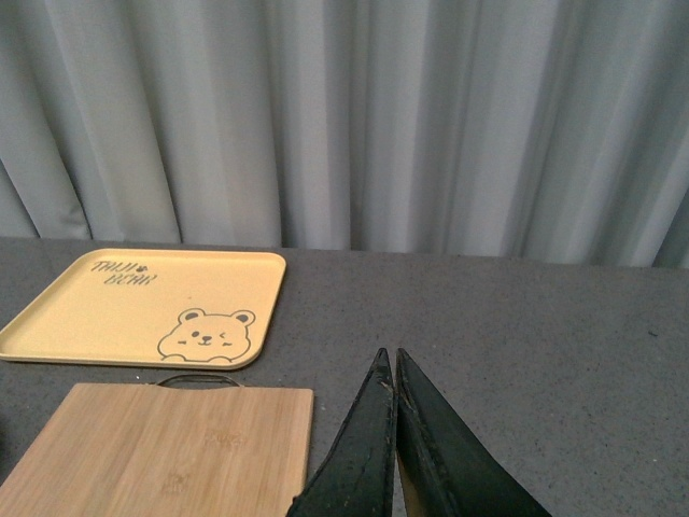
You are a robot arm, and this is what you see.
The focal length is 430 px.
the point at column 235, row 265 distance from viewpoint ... 25 inches.
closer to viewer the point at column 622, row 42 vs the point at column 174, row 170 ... The point at column 622, row 42.
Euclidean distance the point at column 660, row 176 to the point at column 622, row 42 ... 8 inches.
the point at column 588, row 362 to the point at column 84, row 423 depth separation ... 3 inches.
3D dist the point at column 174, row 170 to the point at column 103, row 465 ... 17 inches.
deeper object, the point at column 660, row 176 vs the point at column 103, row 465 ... The point at column 660, row 176.
